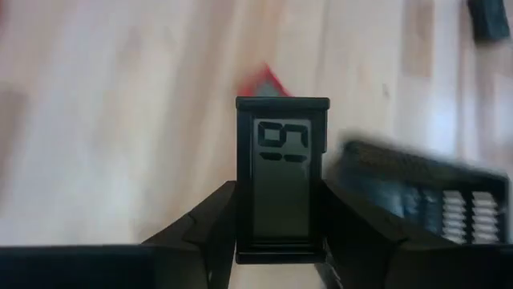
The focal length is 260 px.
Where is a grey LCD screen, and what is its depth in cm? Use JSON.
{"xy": [280, 173], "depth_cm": 9.9}
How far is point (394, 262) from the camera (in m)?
0.057
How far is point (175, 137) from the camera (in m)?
0.213
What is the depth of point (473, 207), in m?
0.223
